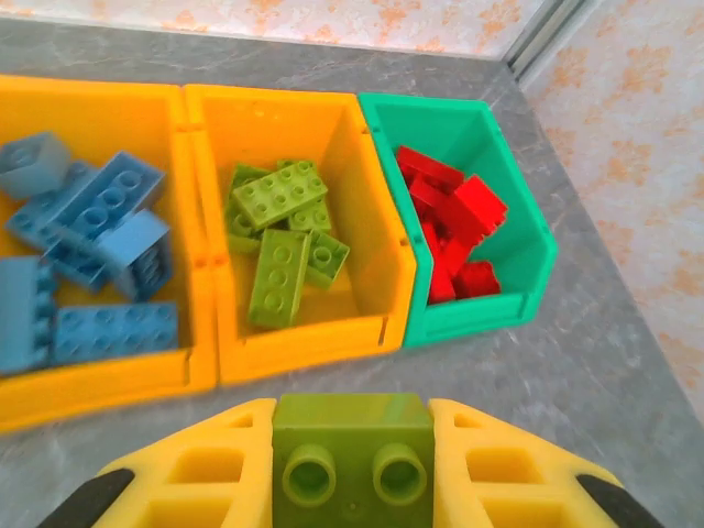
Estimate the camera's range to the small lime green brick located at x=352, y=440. Approx. 7.4 centimetres
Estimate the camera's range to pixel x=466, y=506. Approx. 5.6 centimetres
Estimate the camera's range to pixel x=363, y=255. Approx. 30.9 centimetres
